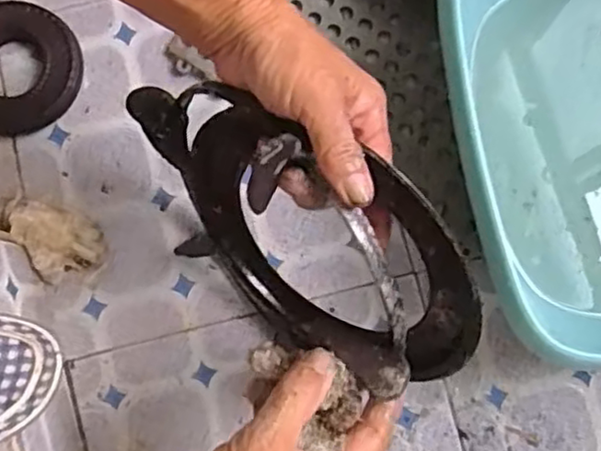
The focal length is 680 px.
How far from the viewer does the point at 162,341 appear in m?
0.557

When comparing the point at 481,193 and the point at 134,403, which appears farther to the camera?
the point at 134,403

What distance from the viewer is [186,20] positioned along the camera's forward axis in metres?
0.351

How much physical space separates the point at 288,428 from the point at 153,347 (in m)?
0.243

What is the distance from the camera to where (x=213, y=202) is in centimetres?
49.5

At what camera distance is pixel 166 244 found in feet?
1.864

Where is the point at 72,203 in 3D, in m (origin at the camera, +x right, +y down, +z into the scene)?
(-0.192, -0.018, 0.572)

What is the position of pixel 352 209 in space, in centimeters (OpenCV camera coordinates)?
(2.7, -0.8, 35.1)

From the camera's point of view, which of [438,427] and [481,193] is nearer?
[481,193]

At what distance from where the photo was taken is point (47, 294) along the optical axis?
0.564 meters

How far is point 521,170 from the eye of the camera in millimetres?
558

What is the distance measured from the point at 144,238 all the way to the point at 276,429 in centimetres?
27.2

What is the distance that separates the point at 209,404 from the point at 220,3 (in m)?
0.335

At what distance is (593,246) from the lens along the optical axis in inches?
21.85

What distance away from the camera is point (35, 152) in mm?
579

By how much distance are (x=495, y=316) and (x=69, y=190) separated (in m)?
0.372

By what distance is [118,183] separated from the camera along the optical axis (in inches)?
22.63

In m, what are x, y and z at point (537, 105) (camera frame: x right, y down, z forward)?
(0.200, -0.101, 0.571)

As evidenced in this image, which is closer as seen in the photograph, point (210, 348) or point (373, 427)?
point (373, 427)

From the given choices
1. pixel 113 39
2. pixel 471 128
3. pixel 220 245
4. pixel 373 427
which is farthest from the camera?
pixel 113 39

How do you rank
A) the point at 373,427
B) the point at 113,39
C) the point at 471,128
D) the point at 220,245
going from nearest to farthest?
the point at 373,427 < the point at 471,128 < the point at 220,245 < the point at 113,39

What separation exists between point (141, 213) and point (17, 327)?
0.165 m

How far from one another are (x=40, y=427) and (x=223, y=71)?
291 mm
